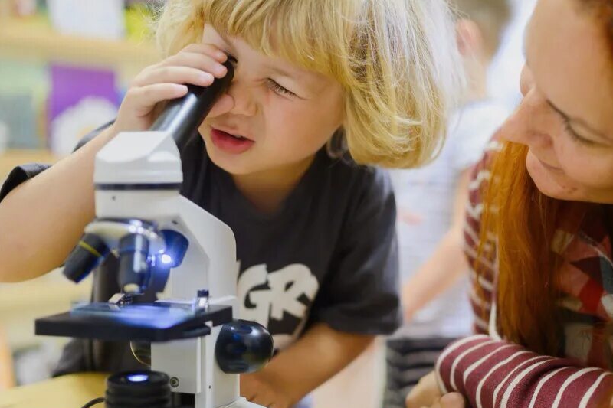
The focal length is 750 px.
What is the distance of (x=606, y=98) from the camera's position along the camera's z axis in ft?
2.17

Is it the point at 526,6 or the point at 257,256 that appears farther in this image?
the point at 526,6

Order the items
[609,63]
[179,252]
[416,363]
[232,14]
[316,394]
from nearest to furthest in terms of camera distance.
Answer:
[609,63] → [179,252] → [232,14] → [416,363] → [316,394]

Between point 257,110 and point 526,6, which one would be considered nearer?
point 257,110

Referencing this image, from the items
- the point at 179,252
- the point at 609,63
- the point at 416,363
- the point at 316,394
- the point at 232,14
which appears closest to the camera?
the point at 609,63

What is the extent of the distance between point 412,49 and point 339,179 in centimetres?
24

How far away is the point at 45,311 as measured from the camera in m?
2.39

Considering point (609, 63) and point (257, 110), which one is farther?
point (257, 110)

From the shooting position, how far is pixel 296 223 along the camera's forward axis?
117 centimetres

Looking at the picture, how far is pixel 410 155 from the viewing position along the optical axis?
1129 mm

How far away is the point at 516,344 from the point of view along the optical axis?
0.93 meters

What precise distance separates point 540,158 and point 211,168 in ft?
1.81

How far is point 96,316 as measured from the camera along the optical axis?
0.67 m

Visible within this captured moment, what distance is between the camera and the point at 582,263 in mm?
868

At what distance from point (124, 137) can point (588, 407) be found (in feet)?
1.69

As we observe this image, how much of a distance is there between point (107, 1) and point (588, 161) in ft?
6.86

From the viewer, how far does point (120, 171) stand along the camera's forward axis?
2.17 ft

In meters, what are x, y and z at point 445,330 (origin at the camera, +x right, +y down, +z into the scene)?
(0.35, 0.32, 1.86)

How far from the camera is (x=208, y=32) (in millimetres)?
992

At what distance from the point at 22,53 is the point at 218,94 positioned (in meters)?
1.64

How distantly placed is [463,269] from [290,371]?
0.82m

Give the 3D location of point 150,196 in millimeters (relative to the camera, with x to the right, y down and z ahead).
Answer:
(-136, -7, 668)

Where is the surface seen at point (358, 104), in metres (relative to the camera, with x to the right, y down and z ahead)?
(0.07, -0.14, 1.04)
